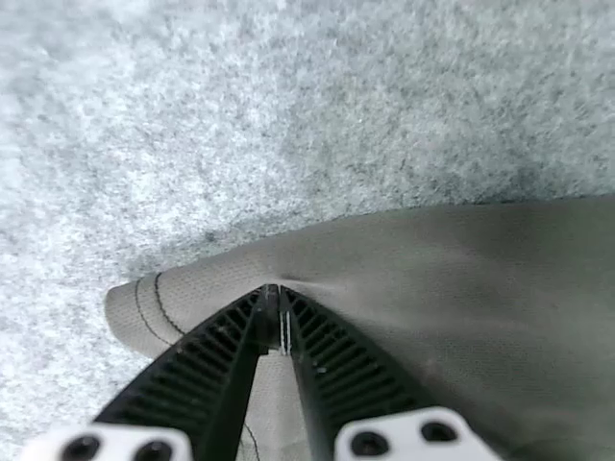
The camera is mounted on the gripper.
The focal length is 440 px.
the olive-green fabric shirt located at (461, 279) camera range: 13.8 cm.
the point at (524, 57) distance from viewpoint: 11.5 cm.
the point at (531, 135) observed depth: 12.6 cm.
